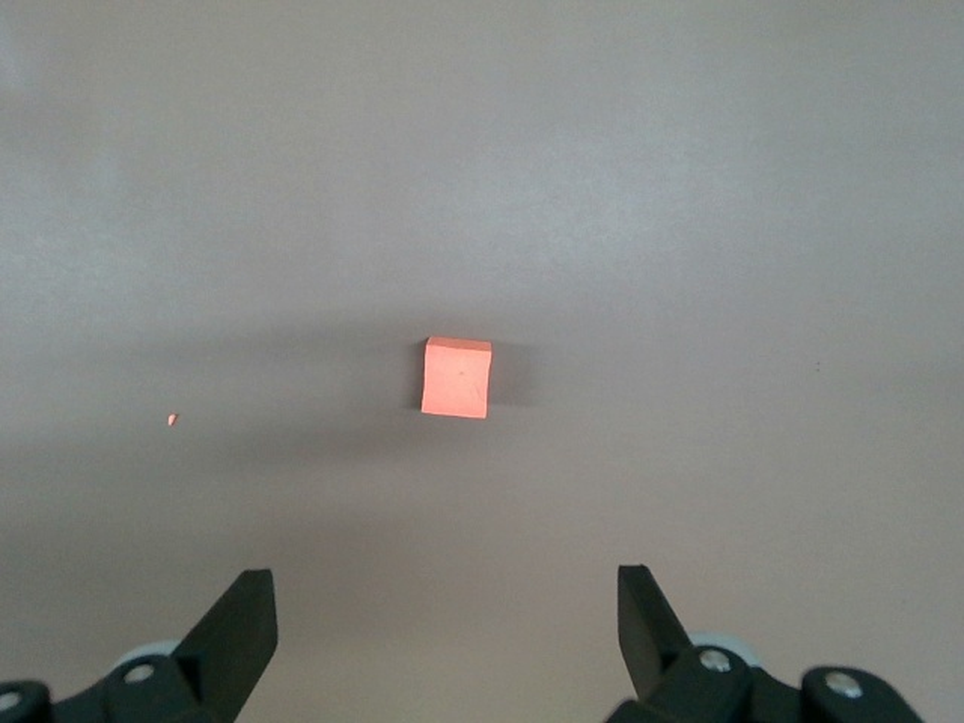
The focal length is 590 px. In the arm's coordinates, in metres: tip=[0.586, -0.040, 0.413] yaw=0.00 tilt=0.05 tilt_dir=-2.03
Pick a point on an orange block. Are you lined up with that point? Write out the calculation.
Orange block: pixel (457, 362)
Where the gripper would land: (478, 366)
Gap right in the picture ≈ -0.019 m
Gap up in the picture ≈ 0.004 m
Picture right, in the arm's axes = (cos(yaw), sin(yaw)) = (cos(0.00), sin(0.00)) = (1.000, 0.000)
Picture up, in the arm's axes = (-sin(yaw), cos(yaw)) = (0.000, 1.000)
Move = gap right × picture right + gap up × picture up = -0.019 × (1.000, 0.000) + 0.004 × (0.000, 1.000) = (-0.019, 0.004) m
Target = tip + move = (0.586, -0.040) + (-0.019, 0.004) = (0.567, -0.036) m
Distance to move = √((-0.019)² + 0.004²) = 0.019 m
Lined up (within 0.02 m)? 0.019 < 0.02, so yes
